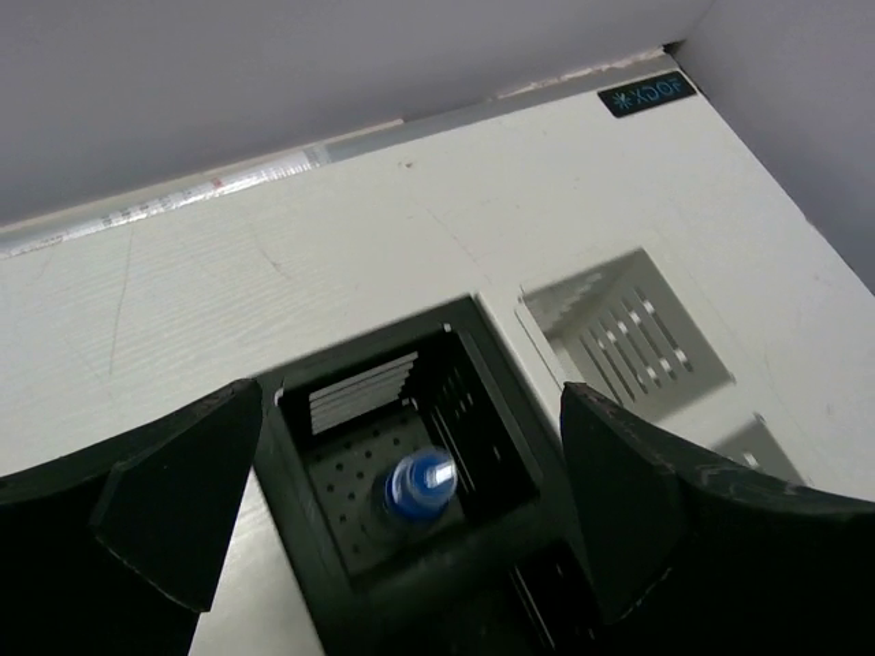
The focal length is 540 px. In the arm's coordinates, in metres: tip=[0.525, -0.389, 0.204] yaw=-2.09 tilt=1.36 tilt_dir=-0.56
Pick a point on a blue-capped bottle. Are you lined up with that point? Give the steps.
Blue-capped bottle: at (420, 484)
Spot straight below the gripper: (355, 496)
Offset right in the picture ≈ 0.011 m
Offset up in the picture ≈ -0.017 m (as if seen from straight overhead; perspective puts the point's pixel above the landing spot)
Picture right, in the arm's axes = (cos(yaw), sin(yaw)) = (cos(-2.09), sin(-2.09)) = (-0.496, -0.868)
Picture up, in the arm's axes = (-sin(yaw), cos(yaw)) = (0.868, -0.496)
Move = offset right × picture right + offset up × picture up = 0.011 × (-0.496, -0.868) + (-0.017) × (0.868, -0.496) = (-0.020, -0.001) m
Target = tip + move = (0.525, -0.389) + (-0.020, -0.001) = (0.505, -0.390) m
Length of the move = √((-0.020)² + (-0.001)²) = 0.02002 m
Lined up (within 0.02 m)? 0.02002 ≥ 0.02, so no
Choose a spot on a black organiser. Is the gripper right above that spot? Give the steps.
Black organiser: at (308, 566)
Spot straight below the gripper: (355, 496)
Offset right in the picture ≈ -0.022 m
Offset up in the picture ≈ -0.042 m
Picture right, in the arm's axes = (cos(yaw), sin(yaw)) = (cos(-2.09), sin(-2.09)) = (-0.496, -0.868)
Picture up, in the arm's axes = (-sin(yaw), cos(yaw)) = (0.868, -0.496)
Move = offset right × picture right + offset up × picture up = -0.022 × (-0.496, -0.868) + (-0.042) × (0.868, -0.496) = (-0.026, 0.040) m
Target = tip + move = (0.525, -0.389) + (-0.026, 0.040) = (0.499, -0.349) m
Length of the move = √((-0.026)² + 0.040²) = 0.048 m
Lined up (within 0.02 m)? 0.048 ≥ 0.02, so no
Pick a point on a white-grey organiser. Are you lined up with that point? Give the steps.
White-grey organiser: at (622, 343)
Spot straight below the gripper: (355, 496)
Offset right in the picture ≈ 0.137 m
Offset up in the picture ≈ 0.078 m
Picture right, in the arm's axes = (cos(yaw), sin(yaw)) = (cos(-2.09), sin(-2.09)) = (-0.496, -0.868)
Picture up, in the arm's axes = (-sin(yaw), cos(yaw)) = (0.868, -0.496)
Move = offset right × picture right + offset up × picture up = 0.137 × (-0.496, -0.868) + 0.078 × (0.868, -0.496) = (0.000, -0.158) m
Target = tip + move = (0.525, -0.389) + (0.000, -0.158) = (0.525, -0.547) m
Length of the move = √(0.000² + (-0.158)²) = 0.158 m
Lined up (within 0.02 m)? 0.158 ≥ 0.02, so no
